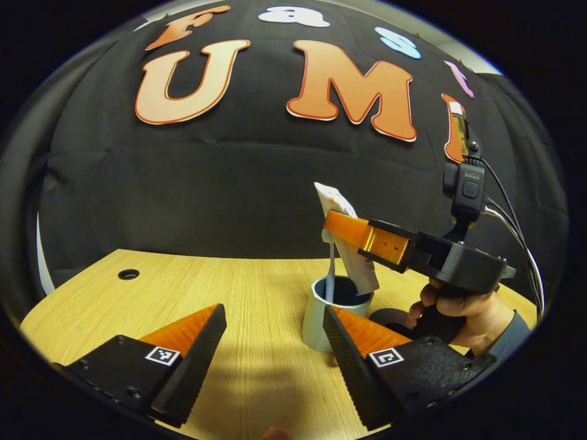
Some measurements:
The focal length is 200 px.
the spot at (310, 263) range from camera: 53.8 cm
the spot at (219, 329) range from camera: 11.4 cm
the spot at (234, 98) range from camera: 36.0 cm
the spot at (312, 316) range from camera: 22.1 cm
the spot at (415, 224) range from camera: 59.0 cm
